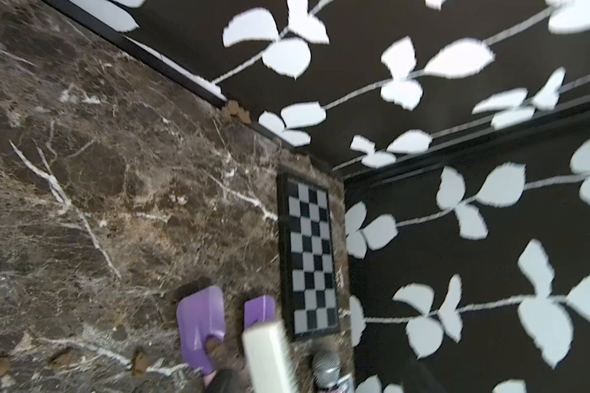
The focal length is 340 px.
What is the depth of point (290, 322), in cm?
57.4
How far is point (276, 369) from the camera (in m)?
0.30
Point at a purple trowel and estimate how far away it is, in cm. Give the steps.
Pixel: (201, 306)
Opposite edges: (179, 333), (225, 328)
Size in the image = √((225 - 179)² + (333 - 328)²) = 46 px
Actual size ≈ 6.4 cm
Depth = focal length × actual size / size in the image = 340 × 6.4 / 46 = 47.3 cm
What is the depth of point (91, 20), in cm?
45.8
